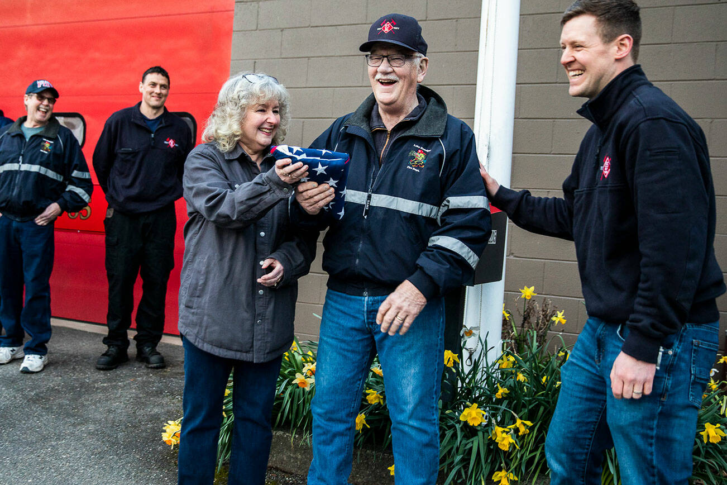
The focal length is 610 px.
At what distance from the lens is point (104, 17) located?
604 centimetres

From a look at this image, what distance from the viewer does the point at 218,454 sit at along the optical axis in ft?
11.1

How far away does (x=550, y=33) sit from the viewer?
14.6ft

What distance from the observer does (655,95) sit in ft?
6.21

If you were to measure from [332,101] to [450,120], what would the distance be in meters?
2.79

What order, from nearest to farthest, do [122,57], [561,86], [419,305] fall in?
[419,305] → [561,86] → [122,57]

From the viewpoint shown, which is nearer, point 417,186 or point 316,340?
point 417,186

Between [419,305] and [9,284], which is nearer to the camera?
[419,305]

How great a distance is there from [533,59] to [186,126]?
9.36ft

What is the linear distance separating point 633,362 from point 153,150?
4.19 metres

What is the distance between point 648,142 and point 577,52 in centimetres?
43

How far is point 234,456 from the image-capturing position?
8.75 ft

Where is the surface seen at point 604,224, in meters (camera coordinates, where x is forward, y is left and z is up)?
(1.99, -0.78, 0.06)

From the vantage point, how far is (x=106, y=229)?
5039 millimetres

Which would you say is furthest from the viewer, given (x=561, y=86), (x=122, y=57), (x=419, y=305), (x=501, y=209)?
(x=122, y=57)

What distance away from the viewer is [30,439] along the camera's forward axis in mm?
3645

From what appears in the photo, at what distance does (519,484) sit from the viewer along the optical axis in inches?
112

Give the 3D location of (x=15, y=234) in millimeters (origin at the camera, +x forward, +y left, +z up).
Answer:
(4902, 2776, 60)

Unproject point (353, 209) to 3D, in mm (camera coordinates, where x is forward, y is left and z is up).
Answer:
(2453, 41, 130)

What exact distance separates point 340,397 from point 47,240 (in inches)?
139

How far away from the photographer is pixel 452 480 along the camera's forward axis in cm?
293

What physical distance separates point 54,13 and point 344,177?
5.42 m

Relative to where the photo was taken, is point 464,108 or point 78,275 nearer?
point 464,108
